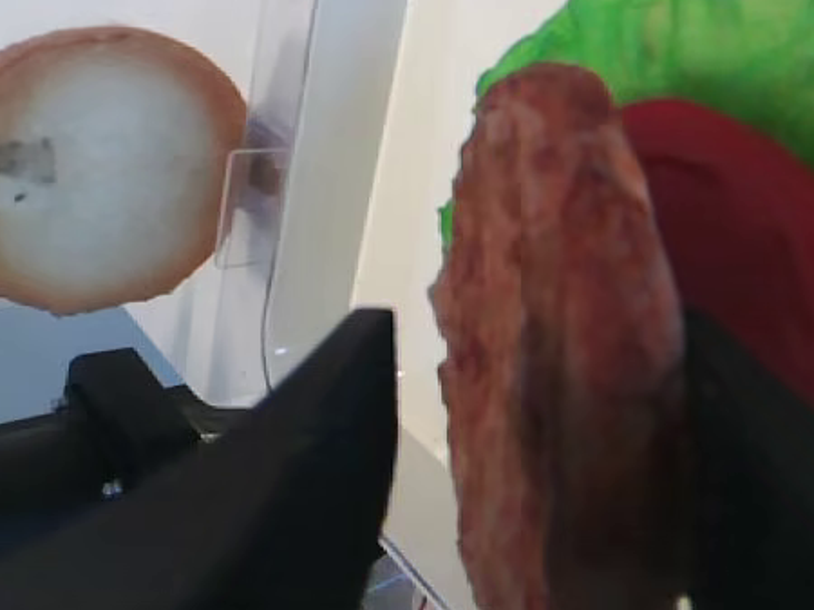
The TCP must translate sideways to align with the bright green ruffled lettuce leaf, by 1.5 inches to the right.
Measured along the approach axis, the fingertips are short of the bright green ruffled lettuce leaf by 1.9 inches.
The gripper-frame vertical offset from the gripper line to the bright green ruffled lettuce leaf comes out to 1.4 inches up.
